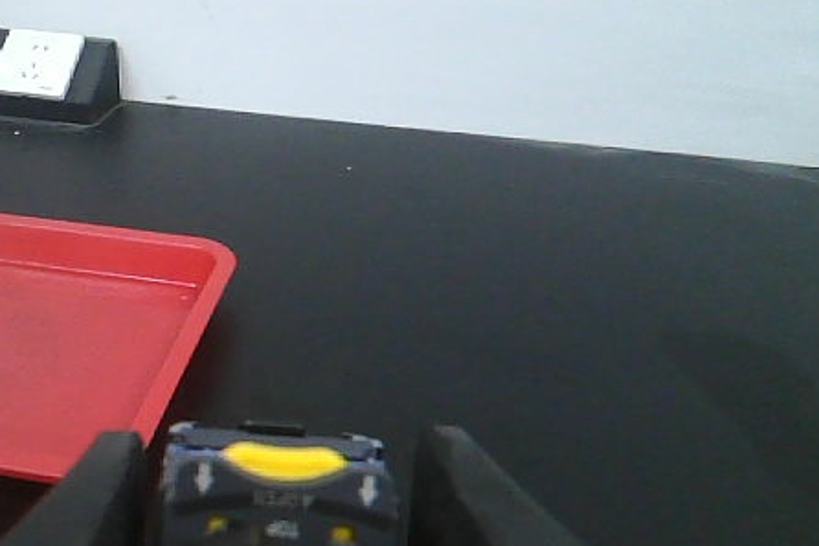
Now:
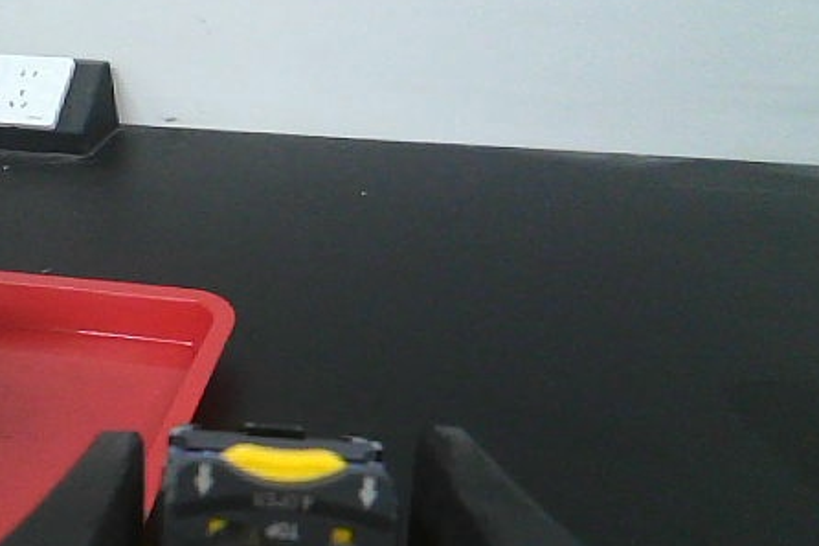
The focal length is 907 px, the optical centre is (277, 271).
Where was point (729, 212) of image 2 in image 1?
[676, 198]
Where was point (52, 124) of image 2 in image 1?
[61, 95]
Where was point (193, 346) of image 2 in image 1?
[195, 288]
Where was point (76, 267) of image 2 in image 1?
[85, 220]
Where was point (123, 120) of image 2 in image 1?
[126, 96]
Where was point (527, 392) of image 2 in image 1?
[489, 336]
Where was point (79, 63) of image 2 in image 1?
[88, 40]
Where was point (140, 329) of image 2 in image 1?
[147, 273]
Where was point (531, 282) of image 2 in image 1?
[497, 248]
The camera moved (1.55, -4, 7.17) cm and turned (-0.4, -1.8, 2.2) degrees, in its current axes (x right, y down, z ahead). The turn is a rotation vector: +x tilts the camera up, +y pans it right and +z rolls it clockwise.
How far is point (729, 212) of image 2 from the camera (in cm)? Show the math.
Same point in image 1: (676, 198)
Lens distortion: small
With the camera's turn undone = (676, 198) rotated by (0.4, 1.8, -2.2) degrees = (707, 174)
Parallax in y = 174 - 212 = -38 px
Pixels from centre = 174 - 271 = -97 px
Depth = (focal length · move down - pixels from centre · move ahead) / parallax = (907 · (-4) - (-97) · 7.17) / (-38) = (-3628 - (-695.49)) / (-38) = -2932.51 / (-38) = 77.2 cm
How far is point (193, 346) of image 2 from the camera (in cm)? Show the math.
Same point in image 1: (195, 288)
Lens distortion: small
With the camera's turn undone = (195, 288) rotated by (0.4, 1.8, -2.2) degrees = (224, 284)
Parallax in y = 284 - 346 = -62 px
Pixels from centre = 284 - 271 = 13 px
Depth = (focal length · move down - pixels from centre · move ahead) / parallax = (907 · (-4) - 13 · 7.17) / (-62) = (-3628 - 93.21) / (-62) = -3721.21 / (-62) = 60.0 cm
